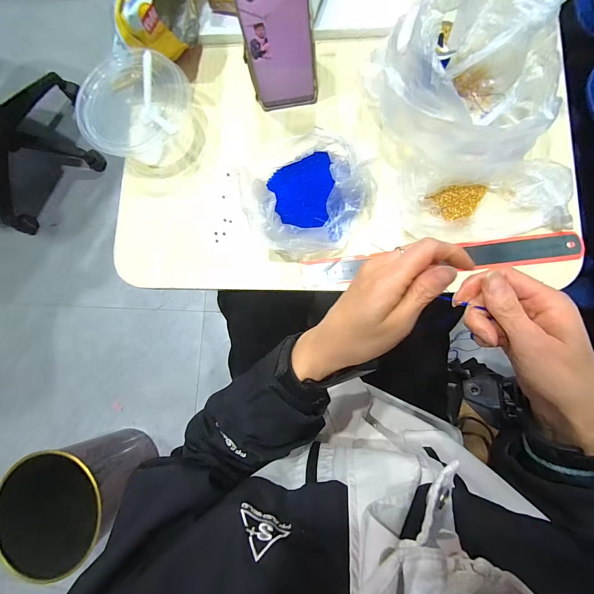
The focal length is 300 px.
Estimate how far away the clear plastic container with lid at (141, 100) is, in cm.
40.5
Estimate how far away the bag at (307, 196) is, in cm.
36.1
